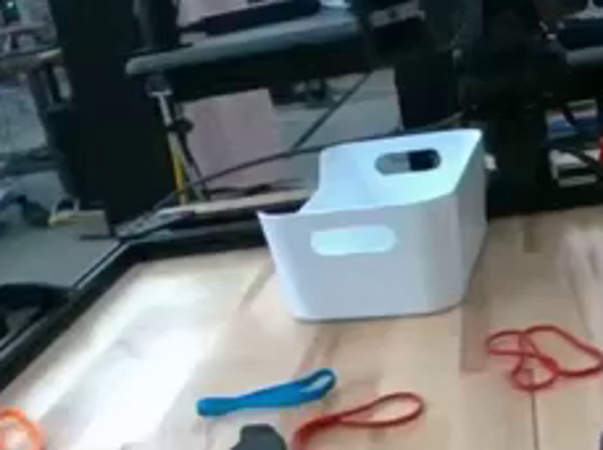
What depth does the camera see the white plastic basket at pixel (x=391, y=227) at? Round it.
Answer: 55cm
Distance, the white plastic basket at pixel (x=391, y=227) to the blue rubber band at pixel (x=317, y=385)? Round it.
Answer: 12cm
